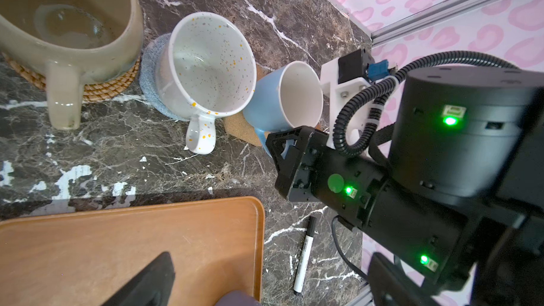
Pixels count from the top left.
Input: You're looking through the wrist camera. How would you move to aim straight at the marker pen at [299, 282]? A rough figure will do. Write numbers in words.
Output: sixty-four millimetres to the right / three hundred thirteen millimetres down
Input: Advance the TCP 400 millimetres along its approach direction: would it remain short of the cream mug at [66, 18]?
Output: no
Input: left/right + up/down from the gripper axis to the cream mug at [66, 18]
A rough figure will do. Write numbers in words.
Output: one hundred ninety-nine millimetres to the left / one hundred eight millimetres up
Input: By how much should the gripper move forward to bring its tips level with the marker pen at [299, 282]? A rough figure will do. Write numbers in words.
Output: one hundred eighty-three millimetres
